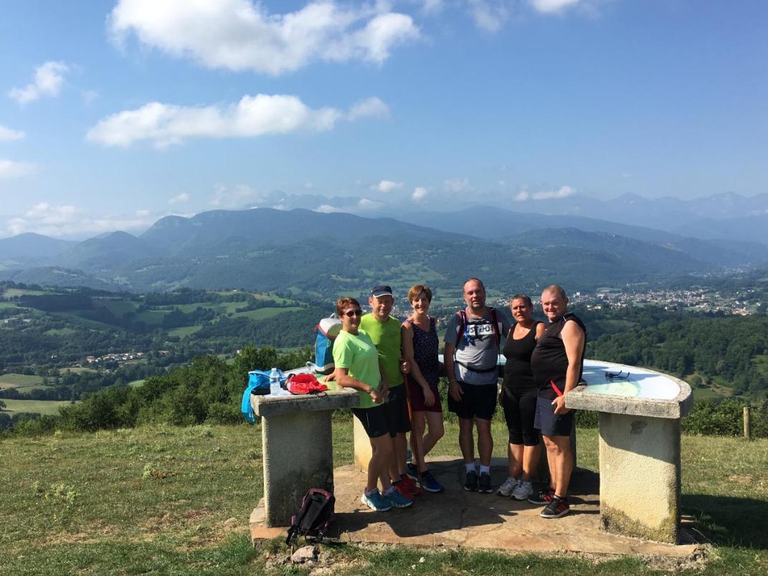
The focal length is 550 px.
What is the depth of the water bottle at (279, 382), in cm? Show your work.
Endpoints: (275, 367), (279, 396)
Actual size ~ 34.4 cm
Size in pixels = sqrt((279 - 275)**2 + (396 - 367)**2) = 29 px
Depth = focal length * actual size / size in pixels = 550 * 34.4 / 29 = 652.4 cm
